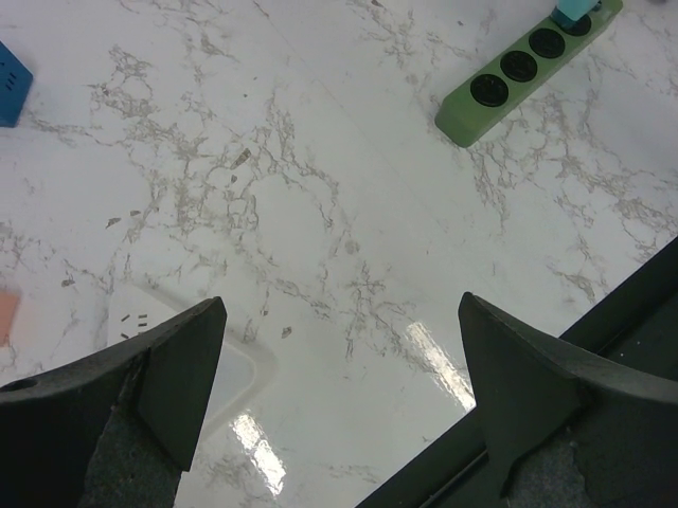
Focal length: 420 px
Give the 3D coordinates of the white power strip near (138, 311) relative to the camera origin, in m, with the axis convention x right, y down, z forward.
(-0.155, 0.042, 0.310)

